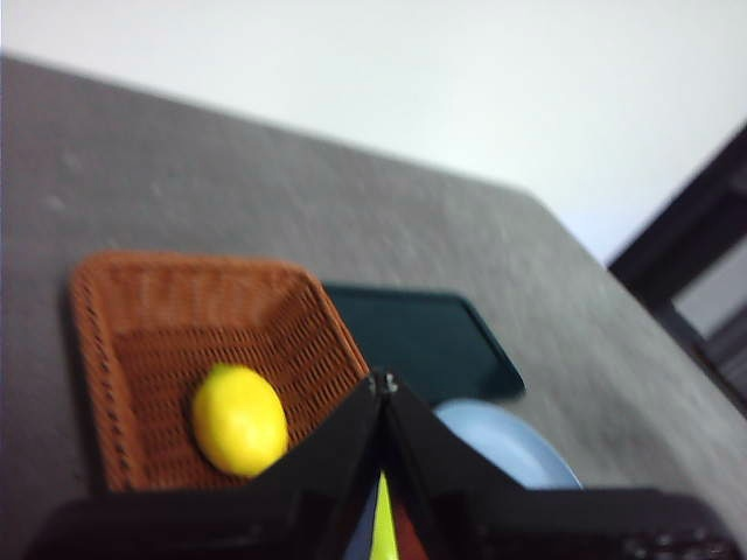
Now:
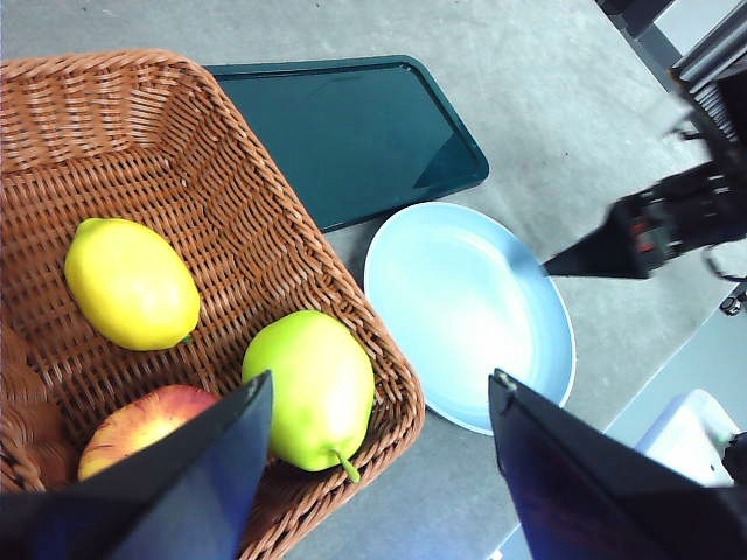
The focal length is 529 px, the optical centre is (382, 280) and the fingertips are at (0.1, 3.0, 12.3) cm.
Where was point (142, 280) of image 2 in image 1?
[253, 414]
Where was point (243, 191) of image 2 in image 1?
[328, 366]
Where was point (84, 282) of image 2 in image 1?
[211, 409]
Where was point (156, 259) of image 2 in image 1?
[266, 401]
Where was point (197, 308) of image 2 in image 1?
[285, 446]
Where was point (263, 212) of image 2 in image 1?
[342, 384]
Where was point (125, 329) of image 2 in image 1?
[231, 451]
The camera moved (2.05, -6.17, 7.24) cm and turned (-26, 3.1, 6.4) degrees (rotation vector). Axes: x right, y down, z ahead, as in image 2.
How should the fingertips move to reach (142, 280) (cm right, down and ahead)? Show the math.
Same point in image 1: (253, 414)
Lens distortion: small
With the camera's turn undone = (253, 414) rotated by (26, -3.1, -6.4) degrees = (226, 186)
Disparity in y = 186 - 280 = -94 px
Pixels from centre = 186 - 280 = -94 px
Depth = (focal length * move down - pixels from centre * move ahead) / disparity = (529 * (-6.17) - (-94) * 7.24) / (-94) = (-3263.93 - (-680.56)) / (-94) = -2583.37 / (-94) = 27.5 cm
Right of the camera = (x - centre x) * depth / focal length = (142 - 382) * 27.5 / 529 = -12.5 cm
Down from the camera = (y - centre y) * depth / focal length = (280 - 280) * 27.5 / 529 = 0.0 cm
Offset = (right, down, depth) - fingertips = (-12.5, 0.0, 27.5) - (0.1, 3.0, 12.3) = (-12.6, -3.0, 15.2) cm
Would the fingertips close on that exact spot? no
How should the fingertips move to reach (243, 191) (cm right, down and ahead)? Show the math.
Same point in image 1: (328, 366)
Lens distortion: small
With the camera's turn undone = (328, 366) rotated by (26, -3.1, -6.4) degrees = (293, 128)
Disparity in y = 128 - 191 = -63 px
Pixels from centre = 128 - 280 = -152 px
Depth = (focal length * move down - pixels from centre * move ahead) / disparity = (529 * (-6.17) - (-152) * 7.24) / (-63) = (-3263.93 - (-1100.48)) / (-63) = -2163.45 / (-63) = 34.3 cm
Right of the camera = (x - centre x) * depth / focal length = (243 - 382) * 34.3 / 529 = -9.0 cm
Down from the camera = (y - centre y) * depth / focal length = (191 - 280) * 34.3 / 529 = -5.8 cm
Offset = (right, down, depth) - fingertips = (-9.0, -5.8, 34.3) - (0.1, 3.0, 12.3) = (-9.1, -8.8, 22.0) cm
Would the fingertips close on that exact spot? no
